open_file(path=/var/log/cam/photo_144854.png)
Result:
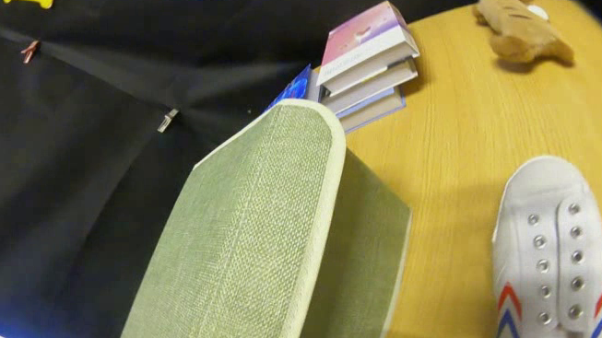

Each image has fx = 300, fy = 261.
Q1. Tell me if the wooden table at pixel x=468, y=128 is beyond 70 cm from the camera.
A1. No

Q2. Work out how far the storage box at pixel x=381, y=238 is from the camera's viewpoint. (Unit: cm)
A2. Looks like 25 cm.

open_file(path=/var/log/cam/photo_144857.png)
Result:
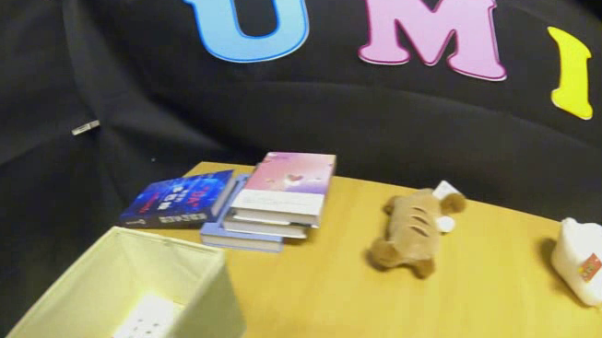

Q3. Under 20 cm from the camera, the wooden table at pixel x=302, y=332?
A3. No

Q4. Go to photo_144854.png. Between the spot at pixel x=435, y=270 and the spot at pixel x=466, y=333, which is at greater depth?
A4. The spot at pixel x=435, y=270, it's more distant.

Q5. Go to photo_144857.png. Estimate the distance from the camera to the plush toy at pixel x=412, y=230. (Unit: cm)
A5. Its depth is about 48 cm.

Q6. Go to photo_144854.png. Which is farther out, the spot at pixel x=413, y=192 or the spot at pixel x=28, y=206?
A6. The farther one is the spot at pixel x=28, y=206.

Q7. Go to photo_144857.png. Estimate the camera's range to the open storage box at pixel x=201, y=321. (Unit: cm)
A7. Around 25 cm.

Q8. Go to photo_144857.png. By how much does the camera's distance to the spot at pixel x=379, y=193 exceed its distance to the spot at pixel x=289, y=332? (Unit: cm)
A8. Approximately 34 cm.

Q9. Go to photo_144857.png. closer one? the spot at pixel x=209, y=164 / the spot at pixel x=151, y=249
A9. The spot at pixel x=151, y=249 is in front.

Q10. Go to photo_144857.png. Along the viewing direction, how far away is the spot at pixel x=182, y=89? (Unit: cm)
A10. Somewhere near 87 cm.

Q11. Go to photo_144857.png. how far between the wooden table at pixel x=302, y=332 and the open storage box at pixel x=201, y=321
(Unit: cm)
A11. I get 17 cm.

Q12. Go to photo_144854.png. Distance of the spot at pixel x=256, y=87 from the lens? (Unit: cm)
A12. Close to 101 cm.

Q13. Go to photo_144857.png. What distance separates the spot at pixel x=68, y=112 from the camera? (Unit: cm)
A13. Depth: 84 cm.

